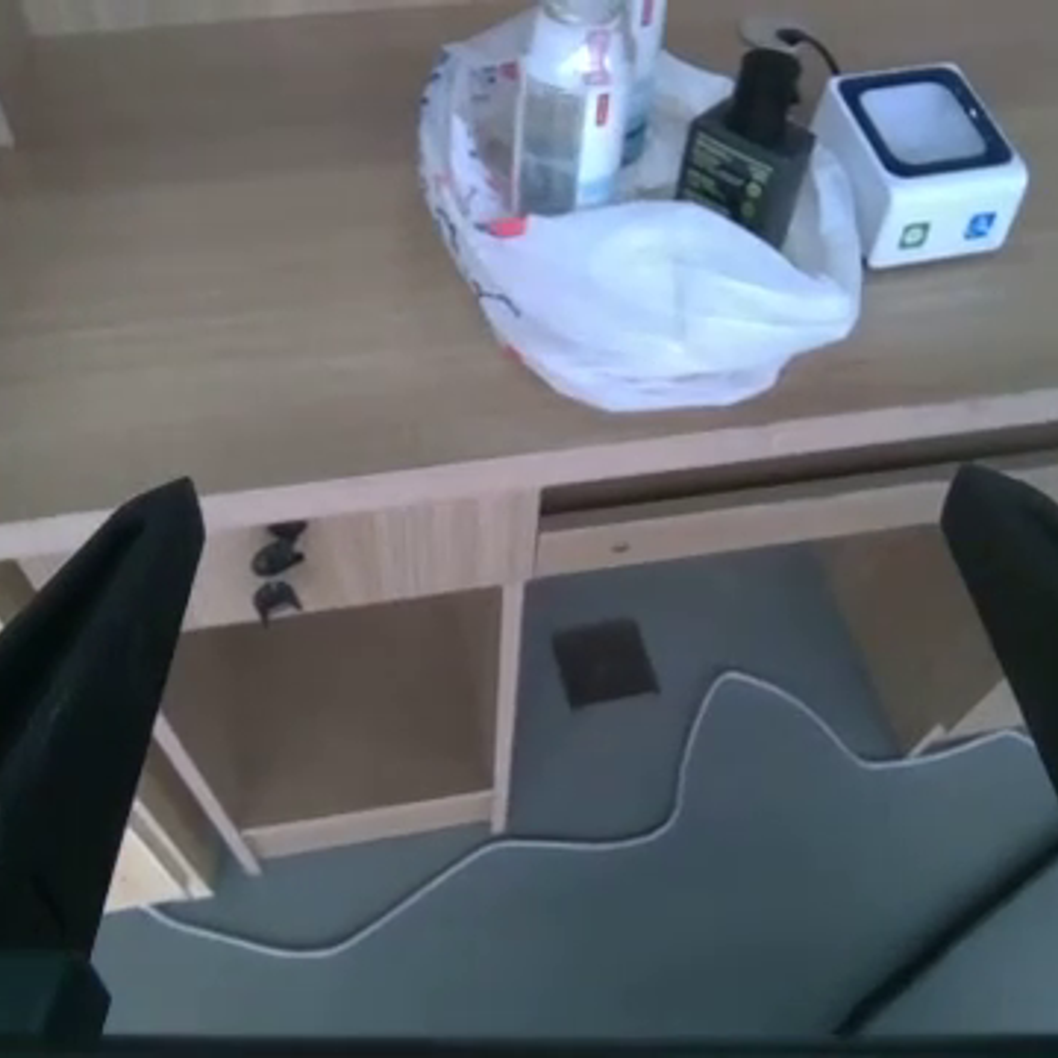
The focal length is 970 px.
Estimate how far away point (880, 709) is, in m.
1.120
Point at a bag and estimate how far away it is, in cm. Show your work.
Location: (659, 312)
Endpoints: (421, 171), (859, 295)
Apparent size = √((859 − 421)² + (295 − 171)²) = 455 px
Physical size ≈ 23.0 cm
Distance from the camera = focal length × physical size ÷ apparent size = 970 × 23.0 ÷ 455 = 49.0 cm
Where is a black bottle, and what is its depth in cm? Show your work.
Location: (750, 148)
Endpoints: (695, 123), (810, 158)
Apparent size = √((810 − 695)² + (158 − 123)²) = 120 px
Physical size ≈ 6.1 cm
Distance from the camera = focal length × physical size ÷ apparent size = 970 × 6.1 ÷ 120 = 49.3 cm
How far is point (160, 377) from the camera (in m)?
0.510
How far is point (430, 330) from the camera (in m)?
0.533
